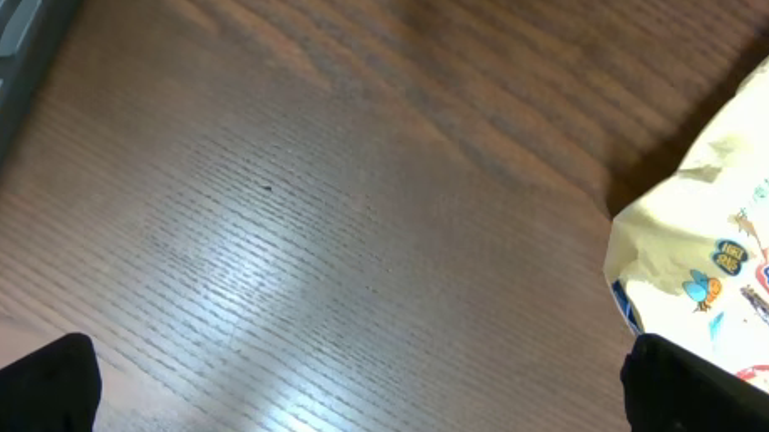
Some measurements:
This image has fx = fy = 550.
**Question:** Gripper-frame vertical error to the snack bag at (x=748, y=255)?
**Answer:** 5.2 centimetres down

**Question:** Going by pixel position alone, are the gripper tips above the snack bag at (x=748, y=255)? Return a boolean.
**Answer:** False

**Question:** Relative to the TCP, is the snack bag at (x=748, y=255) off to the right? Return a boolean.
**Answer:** True

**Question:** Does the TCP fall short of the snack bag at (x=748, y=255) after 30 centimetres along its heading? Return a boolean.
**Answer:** False

